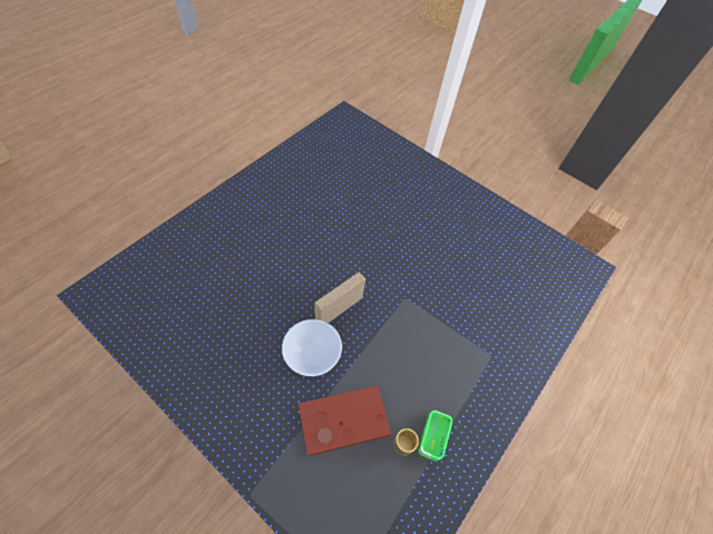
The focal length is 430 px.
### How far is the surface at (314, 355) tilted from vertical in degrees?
90 deg

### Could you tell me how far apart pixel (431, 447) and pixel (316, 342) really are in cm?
40 cm

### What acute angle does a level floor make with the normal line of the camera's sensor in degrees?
58 deg

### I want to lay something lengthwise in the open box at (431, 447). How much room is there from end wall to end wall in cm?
10 cm

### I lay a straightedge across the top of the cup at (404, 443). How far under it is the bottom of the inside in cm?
6 cm

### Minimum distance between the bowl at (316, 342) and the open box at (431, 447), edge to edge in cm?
26 cm

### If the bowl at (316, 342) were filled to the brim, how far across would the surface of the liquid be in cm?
15 cm

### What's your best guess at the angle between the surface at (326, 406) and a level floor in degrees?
2 deg

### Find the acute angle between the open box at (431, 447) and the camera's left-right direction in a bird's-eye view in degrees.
69 deg

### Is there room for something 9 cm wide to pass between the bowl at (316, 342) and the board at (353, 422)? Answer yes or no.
No

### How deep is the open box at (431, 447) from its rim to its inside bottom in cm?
3 cm

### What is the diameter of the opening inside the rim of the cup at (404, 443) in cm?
5 cm

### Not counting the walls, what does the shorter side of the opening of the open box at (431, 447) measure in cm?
5 cm

